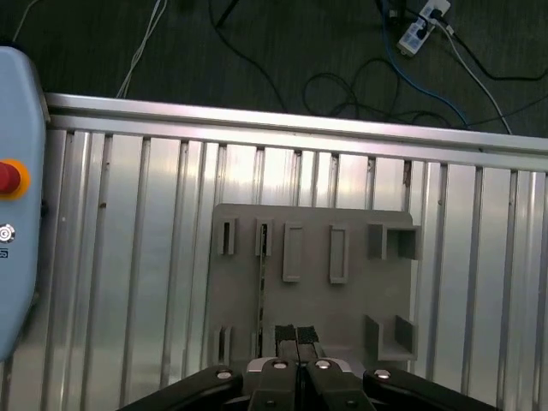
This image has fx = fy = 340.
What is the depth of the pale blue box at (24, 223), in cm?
31.8
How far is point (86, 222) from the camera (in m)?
0.349
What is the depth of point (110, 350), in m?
0.346
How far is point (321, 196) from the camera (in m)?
0.359
